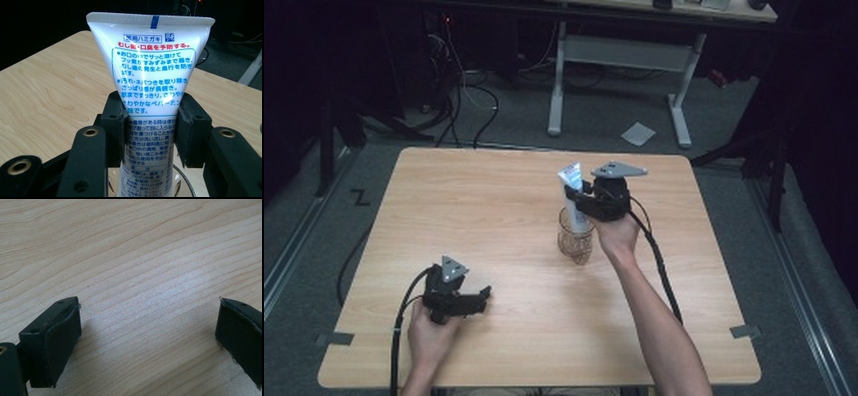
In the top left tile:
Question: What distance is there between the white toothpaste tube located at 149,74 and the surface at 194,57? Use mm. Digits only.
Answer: 23

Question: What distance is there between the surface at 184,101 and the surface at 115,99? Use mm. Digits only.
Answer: 35

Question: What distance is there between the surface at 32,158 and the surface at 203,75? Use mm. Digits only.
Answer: 367

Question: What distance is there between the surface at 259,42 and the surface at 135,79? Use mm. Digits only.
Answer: 1943

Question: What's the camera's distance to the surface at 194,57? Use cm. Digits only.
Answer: 8.5

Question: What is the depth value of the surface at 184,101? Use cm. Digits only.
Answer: 9.0

